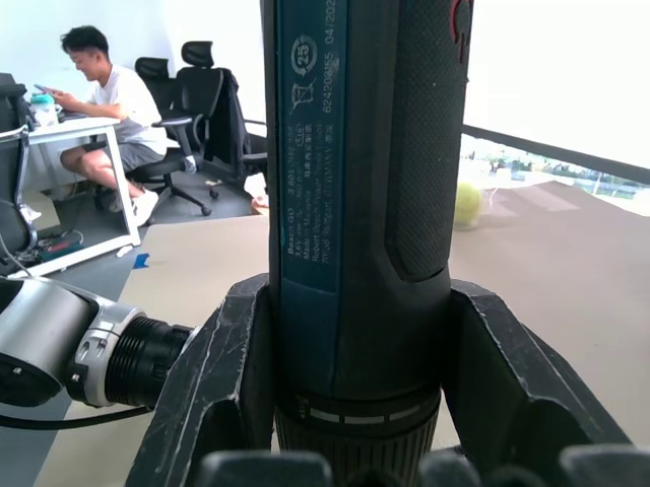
The spot at pixel x=346, y=303 is how far from the camera?
(A) 6.9 cm
(B) 16.6 cm
(C) 10.7 cm
(D) 25.8 cm
Answer: A
What's the camera's distance to the spot at pixel x=436, y=82?
(A) 6.2 cm
(B) 3.5 cm
(C) 2.0 cm
Answer: A
How far away does the spot at pixel x=316, y=233 sit from the point where this was shot?
(A) 3.6 cm
(B) 6.7 cm
(C) 12.7 cm
(D) 24.0 cm
Answer: B
Does the spot at pixel x=534, y=200 or the spot at pixel x=460, y=81 sit farther from the camera?
(A) the spot at pixel x=534, y=200
(B) the spot at pixel x=460, y=81
Answer: A
What's the camera depth reading for the spot at pixel x=481, y=364?
(A) 4.2 cm
(B) 11.0 cm
(C) 6.8 cm
Answer: C
What is the depth value of the spot at pixel x=415, y=251?
(A) 14.6 cm
(B) 6.8 cm
Answer: B
What's the as-the-crow-flies distance from the spot at pixel x=534, y=200 to the spot at pixel x=460, y=81?
(A) 75.1 cm
(B) 138.2 cm
Answer: A
